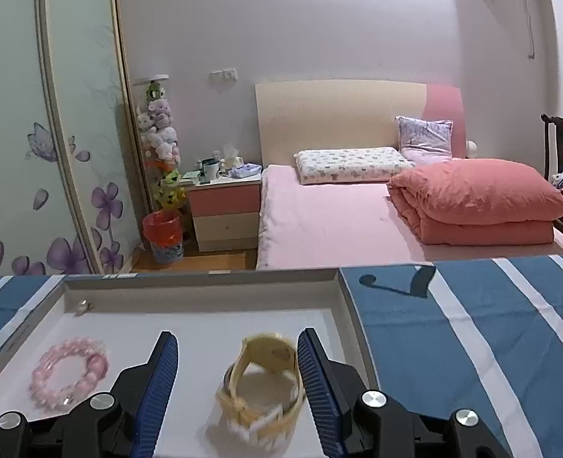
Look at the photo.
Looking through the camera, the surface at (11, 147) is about 95 cm away.
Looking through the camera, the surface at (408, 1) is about 177 cm away.
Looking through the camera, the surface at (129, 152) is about 203 cm away.
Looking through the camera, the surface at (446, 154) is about 195 cm away.
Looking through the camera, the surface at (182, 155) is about 217 cm away.
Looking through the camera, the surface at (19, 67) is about 93 cm away.
